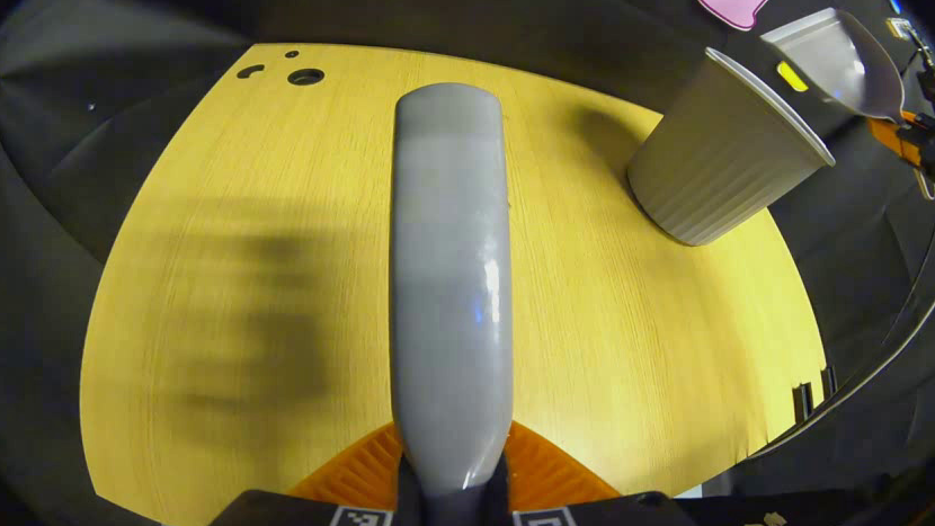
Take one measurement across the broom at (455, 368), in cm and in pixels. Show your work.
Real size ≈ 3.8 cm
Opposite edges: (392, 370), (512, 368)
Size in the image = √((512 - 392)² + (370 - 368)²) = 120 px
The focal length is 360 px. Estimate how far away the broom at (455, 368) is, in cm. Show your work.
Depth = focal length × real size / size in the image = 360 × 3.8 / 120 = 11.4 cm
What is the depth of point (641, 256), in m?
0.398
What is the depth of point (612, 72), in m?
0.552
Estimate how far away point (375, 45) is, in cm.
51.3
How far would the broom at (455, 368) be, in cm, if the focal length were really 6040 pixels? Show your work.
Depth = focal length × real size / size in the image = 6040 × 3.8 / 120 = 191.3 cm
